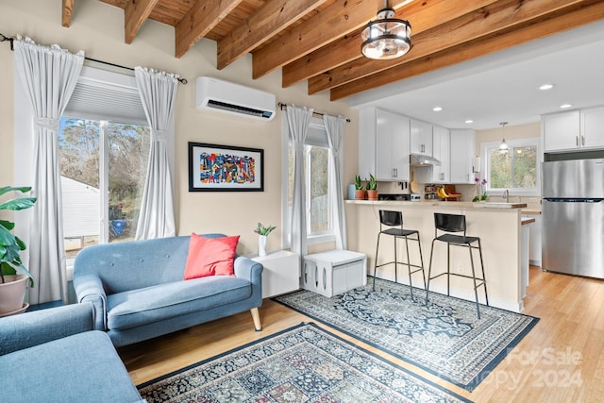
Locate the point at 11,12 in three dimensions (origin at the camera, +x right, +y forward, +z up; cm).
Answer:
(-211, 232, 137)

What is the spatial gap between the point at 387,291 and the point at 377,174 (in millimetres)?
1670

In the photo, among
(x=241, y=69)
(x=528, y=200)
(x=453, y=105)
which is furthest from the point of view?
(x=528, y=200)

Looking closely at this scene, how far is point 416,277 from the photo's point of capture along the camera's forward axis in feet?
13.4

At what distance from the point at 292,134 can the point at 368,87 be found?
1115 mm

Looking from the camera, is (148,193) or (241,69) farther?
(241,69)

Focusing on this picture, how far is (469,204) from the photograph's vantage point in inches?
141

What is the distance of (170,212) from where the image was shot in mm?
2951

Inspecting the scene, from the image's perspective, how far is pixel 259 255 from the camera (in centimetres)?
349

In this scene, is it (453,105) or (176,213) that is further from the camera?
(453,105)

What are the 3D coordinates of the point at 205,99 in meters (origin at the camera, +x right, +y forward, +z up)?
(-0.93, 3.07, 0.98)

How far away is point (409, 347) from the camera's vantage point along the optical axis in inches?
99.0

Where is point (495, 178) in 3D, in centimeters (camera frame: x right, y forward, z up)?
(378, 623, 44)

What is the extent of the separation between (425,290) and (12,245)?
12.9ft

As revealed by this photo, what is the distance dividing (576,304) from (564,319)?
597 mm

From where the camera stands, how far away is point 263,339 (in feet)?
8.76

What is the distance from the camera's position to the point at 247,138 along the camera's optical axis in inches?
141

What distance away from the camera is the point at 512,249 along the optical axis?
328cm

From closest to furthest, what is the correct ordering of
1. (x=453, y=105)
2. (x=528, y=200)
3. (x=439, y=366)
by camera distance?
(x=439, y=366), (x=453, y=105), (x=528, y=200)

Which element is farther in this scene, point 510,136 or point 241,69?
point 510,136

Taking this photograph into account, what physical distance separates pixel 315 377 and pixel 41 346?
156 cm

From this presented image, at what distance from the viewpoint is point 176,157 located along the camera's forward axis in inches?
121

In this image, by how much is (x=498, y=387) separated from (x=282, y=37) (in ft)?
11.0
